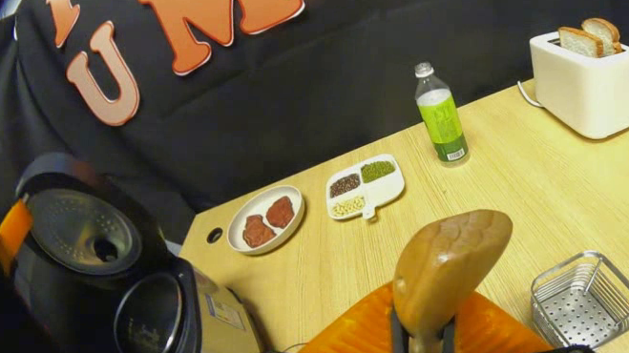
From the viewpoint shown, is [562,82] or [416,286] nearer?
[416,286]

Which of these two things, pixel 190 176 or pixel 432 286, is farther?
pixel 190 176

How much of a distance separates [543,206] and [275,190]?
56.7 cm

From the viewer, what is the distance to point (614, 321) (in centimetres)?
16.2

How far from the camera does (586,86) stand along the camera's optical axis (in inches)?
11.79

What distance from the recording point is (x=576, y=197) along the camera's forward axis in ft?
1.00

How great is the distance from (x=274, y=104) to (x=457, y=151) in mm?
450

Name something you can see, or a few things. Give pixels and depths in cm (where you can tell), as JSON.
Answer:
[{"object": "green-labelled plastic bottle", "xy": [441, 114], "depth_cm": 45.0}, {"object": "small square metal wire basket", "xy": [588, 301]}, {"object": "brown wooden spoon", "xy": [447, 262], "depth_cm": 7.8}]

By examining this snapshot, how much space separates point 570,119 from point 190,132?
880 mm

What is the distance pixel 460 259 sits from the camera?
77mm

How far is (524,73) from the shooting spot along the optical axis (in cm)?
61.2

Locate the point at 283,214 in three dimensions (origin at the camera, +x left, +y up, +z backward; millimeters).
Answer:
(68, -90, -655)

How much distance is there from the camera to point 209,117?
0.76m

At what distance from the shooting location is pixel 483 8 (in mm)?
527

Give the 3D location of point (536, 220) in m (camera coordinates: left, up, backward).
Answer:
(-0.286, -0.077, -0.326)

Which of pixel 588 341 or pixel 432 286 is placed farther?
pixel 588 341

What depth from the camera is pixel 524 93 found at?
0.54 m

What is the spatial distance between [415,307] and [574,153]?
47.5 cm
